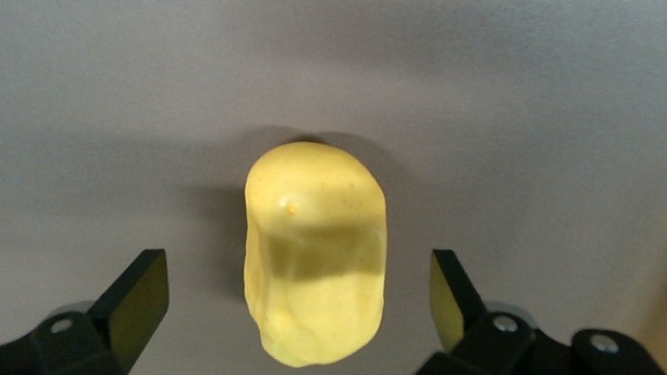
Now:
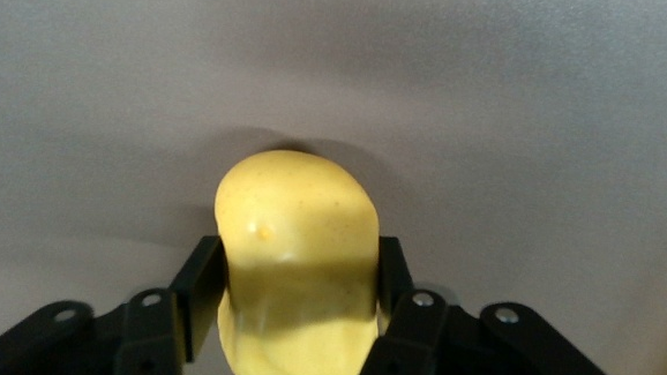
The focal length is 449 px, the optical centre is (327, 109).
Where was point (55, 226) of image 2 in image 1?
[97, 220]
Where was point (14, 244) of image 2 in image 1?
[60, 237]
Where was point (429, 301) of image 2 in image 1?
on the gripper
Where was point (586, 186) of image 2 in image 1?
[570, 163]
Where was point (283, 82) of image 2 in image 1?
[295, 82]
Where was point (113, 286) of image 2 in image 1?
hidden
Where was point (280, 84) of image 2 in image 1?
[293, 84]
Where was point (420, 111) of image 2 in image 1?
[418, 102]
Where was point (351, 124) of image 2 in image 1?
[357, 116]
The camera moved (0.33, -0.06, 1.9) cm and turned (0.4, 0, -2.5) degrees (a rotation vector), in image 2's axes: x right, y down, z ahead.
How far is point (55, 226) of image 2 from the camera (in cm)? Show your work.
Same point in image 1: (97, 220)
Lens distortion: small
Corrected for the turn = (97, 220) rotated by (-0.4, 0, 2.5) degrees = (92, 213)
Parallax in x = 92 - 55 = 37 px
Pixels from centre = 92 - 327 = -235 px
Depth = (focal length * move right - pixels from centre * move ahead) / parallax = (449 * 0.33 - (-235) * 1.9) / 37 = (148.17 - (-446.5)) / 37 = 594.67 / 37 = 16.1 cm
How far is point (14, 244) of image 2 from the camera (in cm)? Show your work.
Same point in image 1: (60, 237)
Lens distortion: small
Corrected for the turn = (60, 237) rotated by (-0.4, 0, 2.5) degrees = (54, 229)
Parallax in x = 54 - 14 = 40 px
Pixels from centre = 54 - 327 = -273 px
Depth = (focal length * move right - pixels from centre * move ahead) / parallax = (449 * 0.33 - (-273) * 1.9) / 40 = (148.17 - (-518.7)) / 40 = 666.87 / 40 = 16.7 cm
